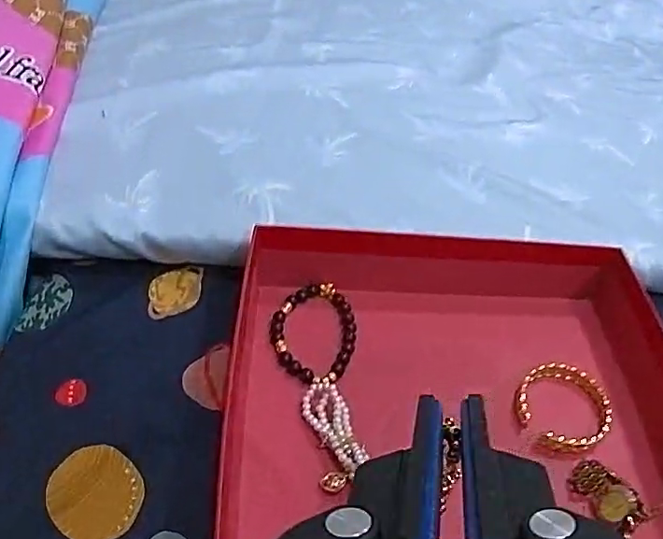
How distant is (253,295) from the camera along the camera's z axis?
0.33 metres

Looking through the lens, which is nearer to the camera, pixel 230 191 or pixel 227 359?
pixel 227 359

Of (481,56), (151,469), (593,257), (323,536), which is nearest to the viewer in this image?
(323,536)

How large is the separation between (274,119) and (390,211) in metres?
0.14

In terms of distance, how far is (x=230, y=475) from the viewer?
23.5cm

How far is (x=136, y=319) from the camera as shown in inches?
13.41

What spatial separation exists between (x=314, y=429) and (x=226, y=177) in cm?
18.5

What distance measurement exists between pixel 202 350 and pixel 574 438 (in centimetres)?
21.7

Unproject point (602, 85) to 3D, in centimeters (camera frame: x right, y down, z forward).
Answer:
(31.3, -22.0, 59.9)

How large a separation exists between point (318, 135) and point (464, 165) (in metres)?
0.12

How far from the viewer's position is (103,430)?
0.28 meters

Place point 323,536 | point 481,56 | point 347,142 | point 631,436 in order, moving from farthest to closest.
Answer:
1. point 481,56
2. point 347,142
3. point 631,436
4. point 323,536

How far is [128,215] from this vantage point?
353 millimetres

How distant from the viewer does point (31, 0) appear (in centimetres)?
43.6

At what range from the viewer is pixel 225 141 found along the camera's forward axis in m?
0.42

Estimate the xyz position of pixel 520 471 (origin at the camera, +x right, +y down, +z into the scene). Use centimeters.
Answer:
(3.1, 3.5, 9.0)

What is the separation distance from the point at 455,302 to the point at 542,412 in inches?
3.67

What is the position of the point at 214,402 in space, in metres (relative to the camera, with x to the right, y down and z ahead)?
(-0.065, 0.071, 0.302)

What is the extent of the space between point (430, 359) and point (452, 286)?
0.06m

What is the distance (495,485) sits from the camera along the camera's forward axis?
0.09 meters

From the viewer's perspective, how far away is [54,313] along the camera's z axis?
34.2 cm

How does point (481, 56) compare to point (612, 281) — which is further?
point (481, 56)

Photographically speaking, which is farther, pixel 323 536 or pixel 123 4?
pixel 123 4
